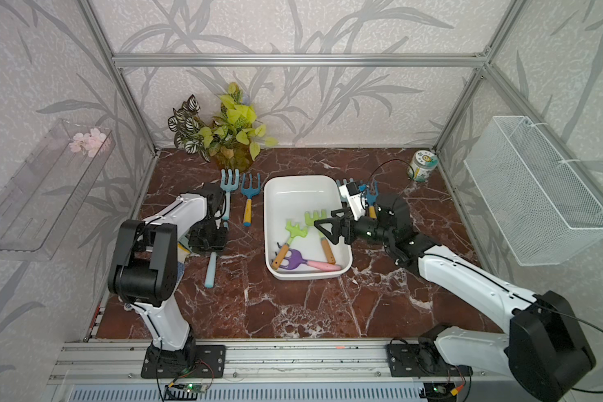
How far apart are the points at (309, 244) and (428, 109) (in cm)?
69.1
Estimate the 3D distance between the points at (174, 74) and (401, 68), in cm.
76.5
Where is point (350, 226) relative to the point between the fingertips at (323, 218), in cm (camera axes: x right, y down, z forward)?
5.0, 0.2, -9.8
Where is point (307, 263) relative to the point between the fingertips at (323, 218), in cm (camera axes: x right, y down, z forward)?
-3.5, 14.8, 9.4
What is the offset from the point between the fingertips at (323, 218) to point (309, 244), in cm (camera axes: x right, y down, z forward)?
-2.5, 10.5, 15.2
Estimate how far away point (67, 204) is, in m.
0.620
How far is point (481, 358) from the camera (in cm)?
53.5
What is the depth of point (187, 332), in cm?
65.8
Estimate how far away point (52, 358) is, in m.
0.748
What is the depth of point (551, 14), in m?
0.759
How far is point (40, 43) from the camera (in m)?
0.709
